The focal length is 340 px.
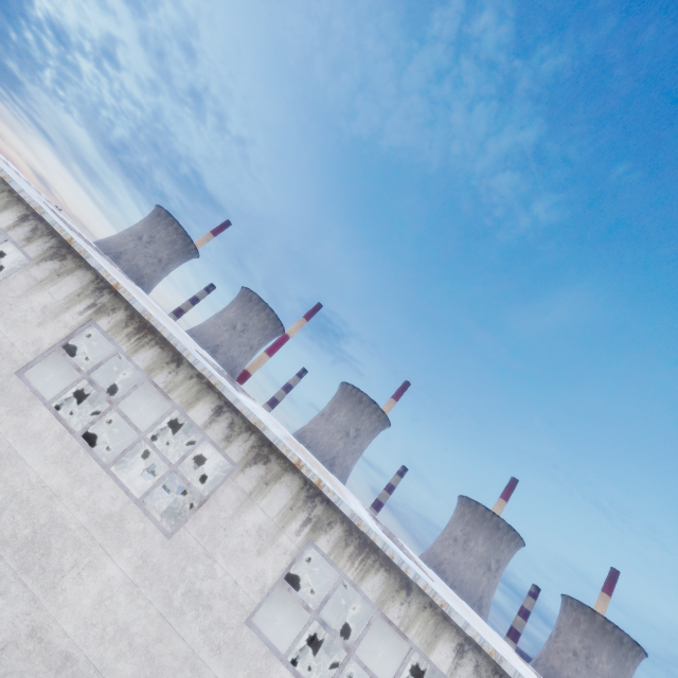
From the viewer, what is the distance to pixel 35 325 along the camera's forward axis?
28.8 ft

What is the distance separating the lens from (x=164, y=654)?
698 centimetres

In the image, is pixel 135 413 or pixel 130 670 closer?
pixel 130 670

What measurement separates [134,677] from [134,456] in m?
18.2

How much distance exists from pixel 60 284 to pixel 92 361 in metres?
17.9

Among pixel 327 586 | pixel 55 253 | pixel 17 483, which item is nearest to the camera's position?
pixel 17 483

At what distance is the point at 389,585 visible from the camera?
803 cm

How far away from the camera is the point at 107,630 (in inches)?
274

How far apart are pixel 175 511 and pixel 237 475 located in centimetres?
1753

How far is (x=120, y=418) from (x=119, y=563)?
18.5 metres

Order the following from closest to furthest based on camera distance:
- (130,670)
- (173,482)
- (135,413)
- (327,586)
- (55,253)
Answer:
(130,670)
(55,253)
(327,586)
(135,413)
(173,482)

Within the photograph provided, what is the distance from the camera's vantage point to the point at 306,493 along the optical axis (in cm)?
843

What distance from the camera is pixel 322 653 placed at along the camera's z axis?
2034 cm

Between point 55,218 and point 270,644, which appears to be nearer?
point 270,644

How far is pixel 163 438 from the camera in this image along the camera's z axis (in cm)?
2297

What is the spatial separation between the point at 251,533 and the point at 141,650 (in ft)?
9.47

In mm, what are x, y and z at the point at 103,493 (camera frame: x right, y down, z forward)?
(-5397, 3529, 7762)

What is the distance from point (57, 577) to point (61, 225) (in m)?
9.07

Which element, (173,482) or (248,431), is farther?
(173,482)

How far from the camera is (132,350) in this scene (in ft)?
29.3

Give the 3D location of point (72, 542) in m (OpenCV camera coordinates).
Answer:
(-5.79, 4.43, 7.36)

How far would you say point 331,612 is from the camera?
68.5ft

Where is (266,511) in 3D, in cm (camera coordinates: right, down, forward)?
(-175, 414, 816)
